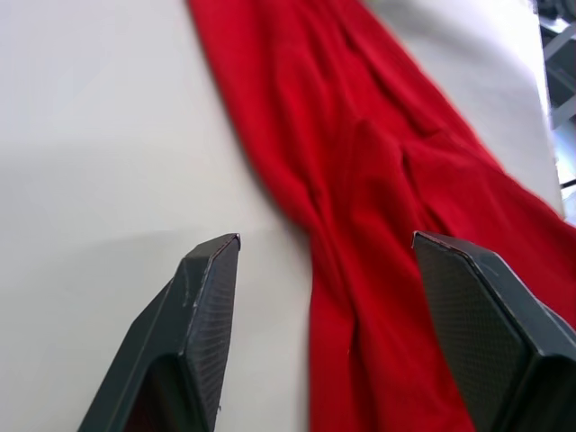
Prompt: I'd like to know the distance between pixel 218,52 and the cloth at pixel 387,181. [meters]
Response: 0.110 m.

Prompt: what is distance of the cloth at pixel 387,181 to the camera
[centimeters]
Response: 14.8 cm.

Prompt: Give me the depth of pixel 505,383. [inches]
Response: 2.3 in.

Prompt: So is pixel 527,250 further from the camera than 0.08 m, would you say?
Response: Yes.

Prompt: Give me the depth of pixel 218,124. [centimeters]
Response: 17.1 cm.

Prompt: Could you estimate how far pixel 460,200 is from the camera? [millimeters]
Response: 178 mm.

